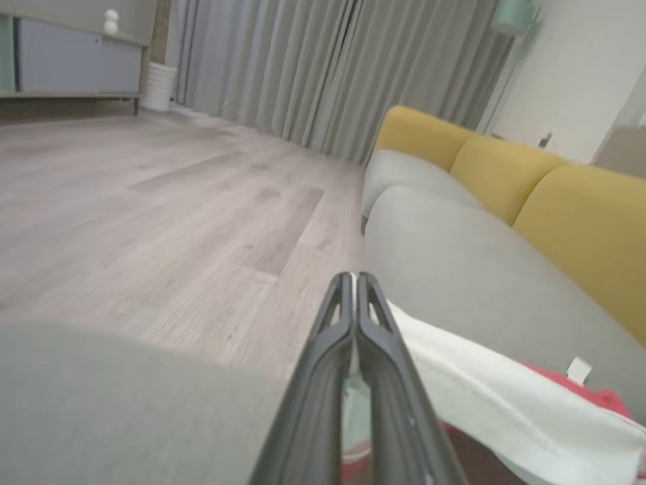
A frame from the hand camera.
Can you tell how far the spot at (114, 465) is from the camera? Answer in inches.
Maybe 7.5 in.
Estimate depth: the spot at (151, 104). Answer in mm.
Close to 2752 mm.
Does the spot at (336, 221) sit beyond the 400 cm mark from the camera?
No
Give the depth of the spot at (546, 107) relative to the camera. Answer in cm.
200.4 cm from the camera.
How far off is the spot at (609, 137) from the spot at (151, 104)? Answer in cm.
About 306.4 cm, straight-line.
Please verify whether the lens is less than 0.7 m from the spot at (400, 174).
No
